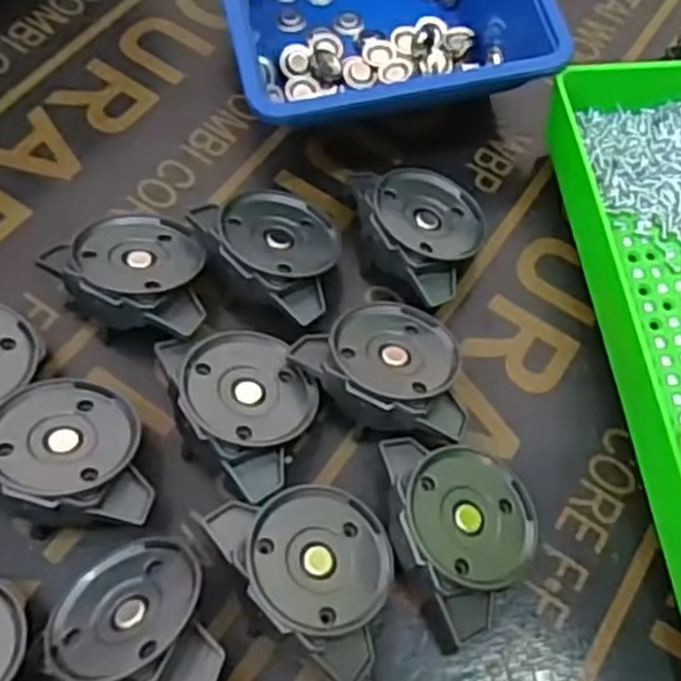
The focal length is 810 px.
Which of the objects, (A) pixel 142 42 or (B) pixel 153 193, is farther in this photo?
(A) pixel 142 42

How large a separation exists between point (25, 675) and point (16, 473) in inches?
2.10

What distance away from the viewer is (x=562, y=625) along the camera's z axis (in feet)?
0.803

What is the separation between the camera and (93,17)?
360 millimetres

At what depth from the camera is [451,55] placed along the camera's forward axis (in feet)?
1.113

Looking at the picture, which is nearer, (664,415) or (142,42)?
(664,415)

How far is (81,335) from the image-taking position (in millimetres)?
297

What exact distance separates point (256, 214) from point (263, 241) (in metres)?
0.012

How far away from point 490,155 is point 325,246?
0.281ft

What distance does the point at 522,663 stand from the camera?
0.791ft

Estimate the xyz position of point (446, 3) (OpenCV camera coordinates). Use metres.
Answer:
(0.047, -0.152, 0.355)

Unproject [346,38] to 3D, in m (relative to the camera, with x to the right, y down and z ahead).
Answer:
(0.003, -0.131, 0.347)

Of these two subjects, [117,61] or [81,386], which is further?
[117,61]

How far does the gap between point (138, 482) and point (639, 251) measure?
0.618 feet

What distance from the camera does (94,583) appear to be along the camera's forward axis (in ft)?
0.793

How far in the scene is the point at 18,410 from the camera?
25.6 cm

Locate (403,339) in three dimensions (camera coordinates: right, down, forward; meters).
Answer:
(0.021, 0.000, 0.271)

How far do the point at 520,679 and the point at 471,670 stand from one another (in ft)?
0.048

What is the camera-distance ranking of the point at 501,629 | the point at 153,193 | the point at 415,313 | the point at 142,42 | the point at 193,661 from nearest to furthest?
the point at 193,661 → the point at 501,629 → the point at 415,313 → the point at 153,193 → the point at 142,42

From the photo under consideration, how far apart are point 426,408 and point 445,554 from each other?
0.045 meters

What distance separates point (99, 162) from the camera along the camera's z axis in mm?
327

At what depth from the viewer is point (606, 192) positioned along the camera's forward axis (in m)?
0.296

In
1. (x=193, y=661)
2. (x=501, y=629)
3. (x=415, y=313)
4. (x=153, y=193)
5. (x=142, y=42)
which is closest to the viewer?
(x=193, y=661)
